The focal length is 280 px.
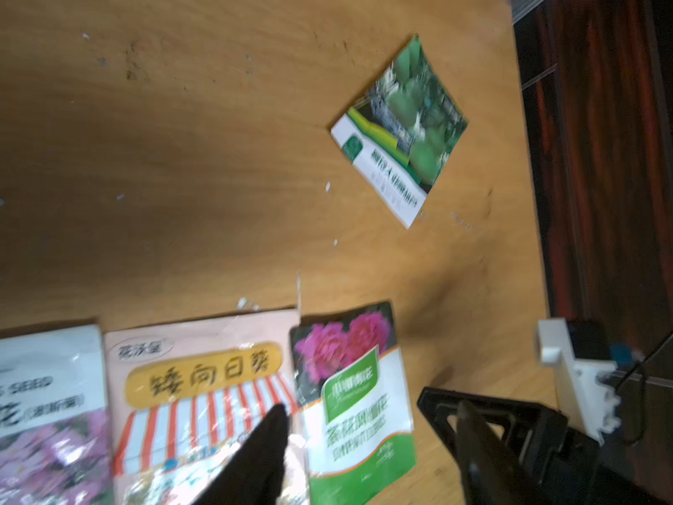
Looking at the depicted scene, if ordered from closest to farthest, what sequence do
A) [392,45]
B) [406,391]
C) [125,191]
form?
1. [125,191]
2. [406,391]
3. [392,45]

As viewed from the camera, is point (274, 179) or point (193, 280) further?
point (274, 179)

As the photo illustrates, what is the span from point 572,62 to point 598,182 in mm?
182

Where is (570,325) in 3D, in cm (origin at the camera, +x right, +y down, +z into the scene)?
(17.8, 5.2, 19.7)

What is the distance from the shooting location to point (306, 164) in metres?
0.238

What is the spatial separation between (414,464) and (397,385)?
7.3 cm

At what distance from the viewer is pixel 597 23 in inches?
14.85

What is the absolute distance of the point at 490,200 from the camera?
35.9 centimetres

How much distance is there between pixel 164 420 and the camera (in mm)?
178

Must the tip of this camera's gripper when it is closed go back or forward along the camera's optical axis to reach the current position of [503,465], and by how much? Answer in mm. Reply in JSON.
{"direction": "back", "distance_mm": 33}

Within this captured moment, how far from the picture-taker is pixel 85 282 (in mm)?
171

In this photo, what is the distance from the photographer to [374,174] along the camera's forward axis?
0.268m

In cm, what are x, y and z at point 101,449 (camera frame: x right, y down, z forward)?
(-12.5, 9.9, 16.4)

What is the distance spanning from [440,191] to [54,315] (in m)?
0.319

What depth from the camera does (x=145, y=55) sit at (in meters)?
0.195

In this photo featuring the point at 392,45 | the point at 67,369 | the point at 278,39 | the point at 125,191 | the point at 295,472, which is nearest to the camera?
the point at 67,369

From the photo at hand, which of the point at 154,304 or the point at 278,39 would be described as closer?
the point at 154,304

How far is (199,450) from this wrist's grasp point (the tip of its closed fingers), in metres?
0.145

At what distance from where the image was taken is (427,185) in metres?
0.302

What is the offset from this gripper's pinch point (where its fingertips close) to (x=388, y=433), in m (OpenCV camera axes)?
(0.038, 0.101, 0.155)

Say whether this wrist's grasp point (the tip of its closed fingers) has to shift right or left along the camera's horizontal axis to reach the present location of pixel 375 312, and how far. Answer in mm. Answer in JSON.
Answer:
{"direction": "right", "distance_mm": 27}

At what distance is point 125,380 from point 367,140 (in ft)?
0.802

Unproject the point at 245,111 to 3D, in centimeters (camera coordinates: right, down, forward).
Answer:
(-6.6, -9.8, 22.0)

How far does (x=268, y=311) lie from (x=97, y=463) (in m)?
0.112

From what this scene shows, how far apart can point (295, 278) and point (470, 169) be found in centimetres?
26.3

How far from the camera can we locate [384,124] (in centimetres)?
28.2

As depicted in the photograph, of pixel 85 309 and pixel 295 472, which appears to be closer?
pixel 85 309
